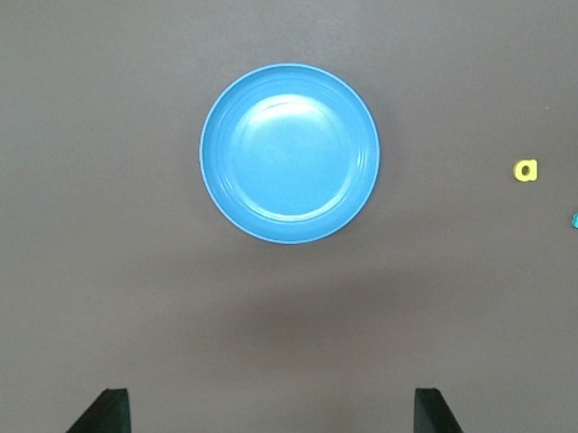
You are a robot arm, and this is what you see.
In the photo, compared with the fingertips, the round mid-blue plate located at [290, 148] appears higher.
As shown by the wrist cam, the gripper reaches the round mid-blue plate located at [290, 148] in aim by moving up.
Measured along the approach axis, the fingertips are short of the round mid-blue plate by 393 millimetres.
